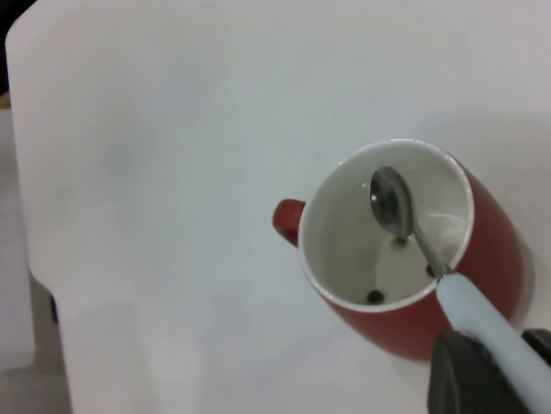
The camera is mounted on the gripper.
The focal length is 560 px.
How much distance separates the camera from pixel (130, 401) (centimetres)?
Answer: 38.5 cm
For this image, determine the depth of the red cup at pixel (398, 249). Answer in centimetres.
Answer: 27.7 cm
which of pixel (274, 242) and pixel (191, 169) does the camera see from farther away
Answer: Pixel (191, 169)
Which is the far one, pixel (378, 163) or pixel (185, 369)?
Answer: Pixel (185, 369)
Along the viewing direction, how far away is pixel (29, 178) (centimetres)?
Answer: 55.9 cm
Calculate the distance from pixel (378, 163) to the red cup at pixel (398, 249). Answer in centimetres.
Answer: 5.0 cm
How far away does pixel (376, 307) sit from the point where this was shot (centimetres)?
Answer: 22.2 cm
